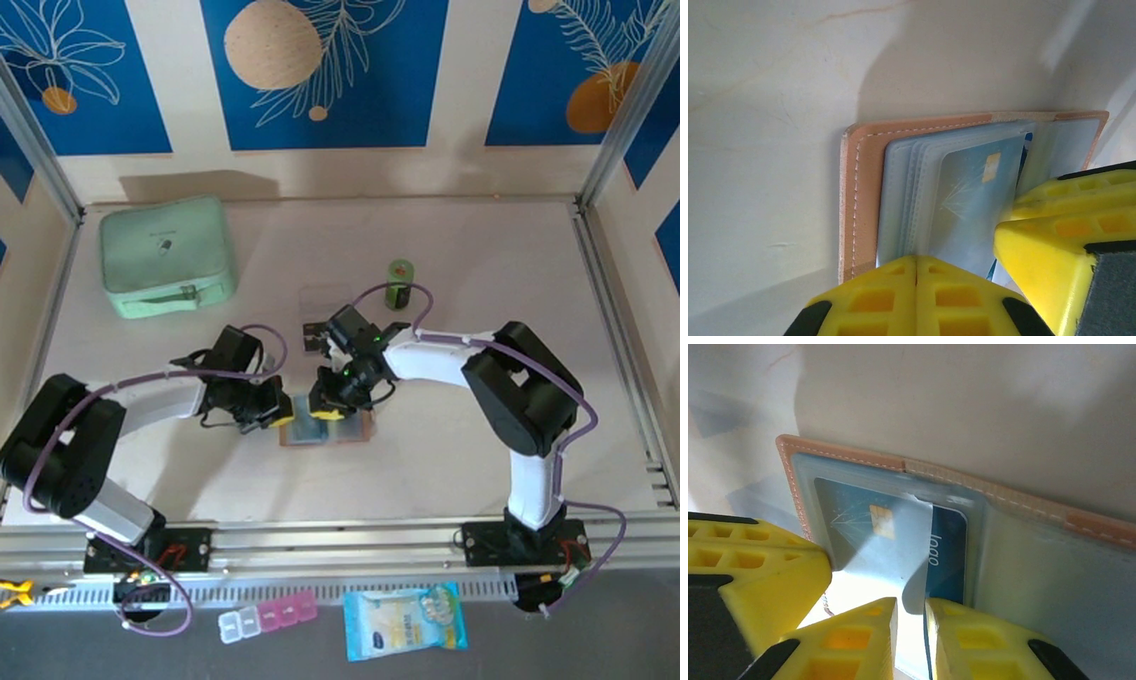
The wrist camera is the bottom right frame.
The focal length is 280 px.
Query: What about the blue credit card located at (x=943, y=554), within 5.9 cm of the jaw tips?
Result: Yes.
